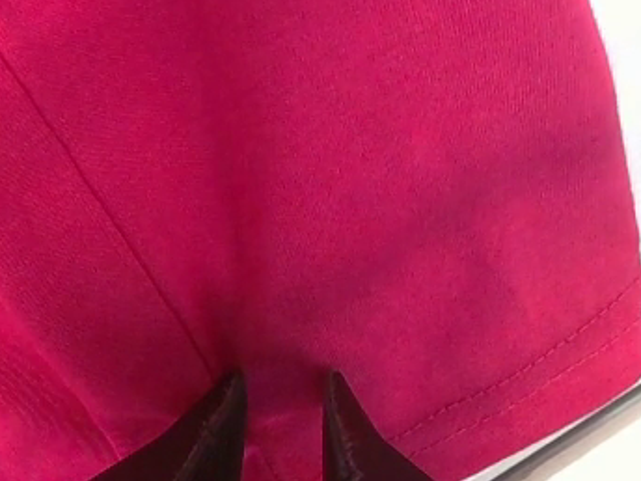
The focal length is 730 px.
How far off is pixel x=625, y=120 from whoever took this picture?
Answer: ~6.2 inches
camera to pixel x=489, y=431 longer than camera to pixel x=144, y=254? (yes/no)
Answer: yes
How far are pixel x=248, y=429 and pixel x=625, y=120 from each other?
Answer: ~4.0 inches
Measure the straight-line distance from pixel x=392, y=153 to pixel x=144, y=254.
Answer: ~1.8 inches
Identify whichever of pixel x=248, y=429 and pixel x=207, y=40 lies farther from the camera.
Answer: pixel x=248, y=429
